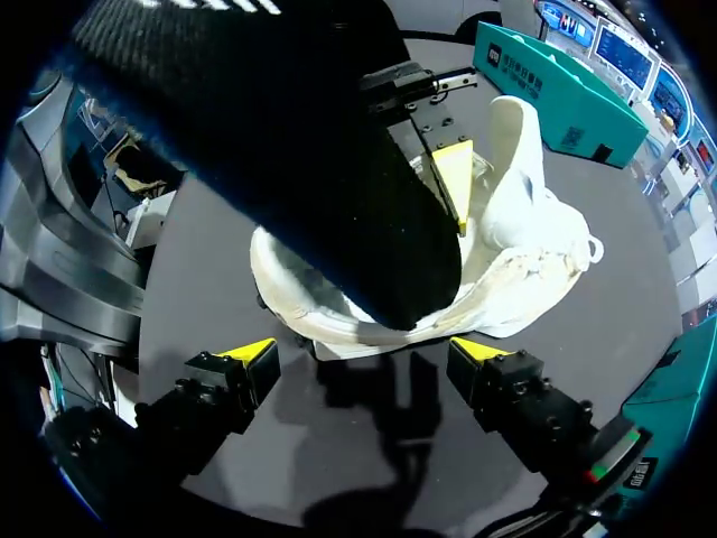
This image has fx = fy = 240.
[INFO] distance from camera to the surface at 420,105: 0.112 metres
[INFO] camera-to-surface at 508,87 distance: 0.323 metres
[INFO] farther one between the surface at 462,169 and the surface at 393,369: The surface at 393,369
[INFO] the surface at 371,461 range from camera: 0.141 metres
[INFO] the surface at 280,423 depth (from camera): 0.159 metres
